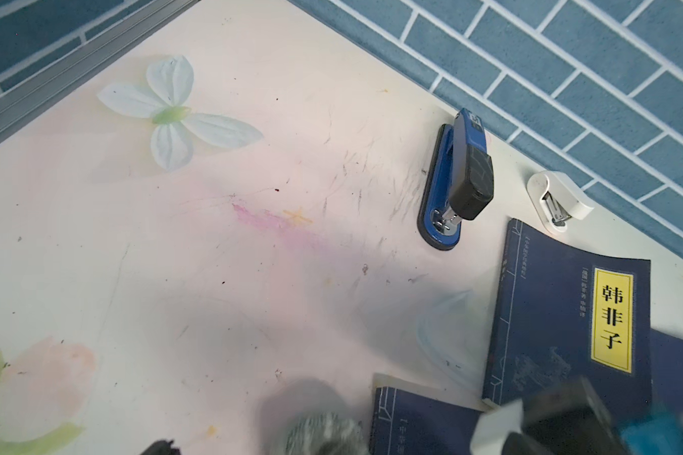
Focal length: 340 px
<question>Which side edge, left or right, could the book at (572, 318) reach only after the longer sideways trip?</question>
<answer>left</answer>
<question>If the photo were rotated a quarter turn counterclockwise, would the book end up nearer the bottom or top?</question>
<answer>top</answer>
